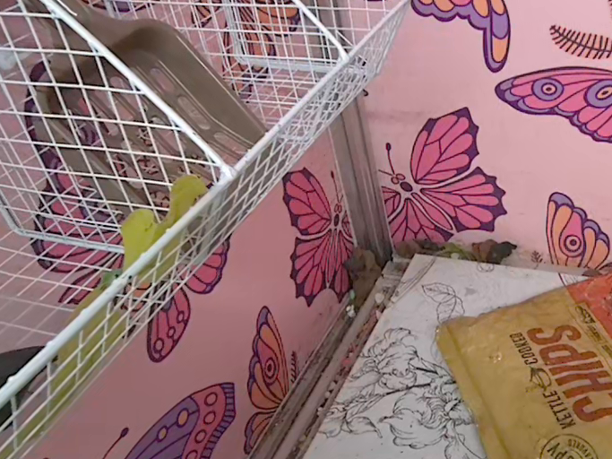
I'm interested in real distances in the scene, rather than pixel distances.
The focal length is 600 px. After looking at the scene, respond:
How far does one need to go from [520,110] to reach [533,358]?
0.725 feet

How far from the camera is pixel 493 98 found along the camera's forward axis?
22.08 inches

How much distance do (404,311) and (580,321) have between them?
0.607ft

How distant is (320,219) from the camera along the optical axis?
658 millimetres

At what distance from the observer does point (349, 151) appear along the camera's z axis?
668mm

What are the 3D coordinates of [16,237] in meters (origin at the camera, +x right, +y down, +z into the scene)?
(-0.155, 0.004, 0.408)

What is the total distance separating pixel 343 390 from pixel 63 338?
38.9cm

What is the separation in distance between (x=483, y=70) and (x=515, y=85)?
3.3 cm

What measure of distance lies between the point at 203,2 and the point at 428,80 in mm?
217

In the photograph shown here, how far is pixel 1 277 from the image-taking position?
0.403 metres

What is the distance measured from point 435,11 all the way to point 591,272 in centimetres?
29.9

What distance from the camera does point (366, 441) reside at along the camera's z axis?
0.522 metres

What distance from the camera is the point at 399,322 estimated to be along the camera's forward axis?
622 mm

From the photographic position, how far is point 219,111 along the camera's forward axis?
377mm

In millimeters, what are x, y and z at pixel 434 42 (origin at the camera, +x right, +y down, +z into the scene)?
(123, -166, 564)

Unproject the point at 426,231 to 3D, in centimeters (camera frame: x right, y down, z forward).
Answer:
(14.1, 0.2, 68.6)

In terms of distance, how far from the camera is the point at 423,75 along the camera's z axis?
58.8 centimetres

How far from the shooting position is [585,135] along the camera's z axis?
1.730 ft
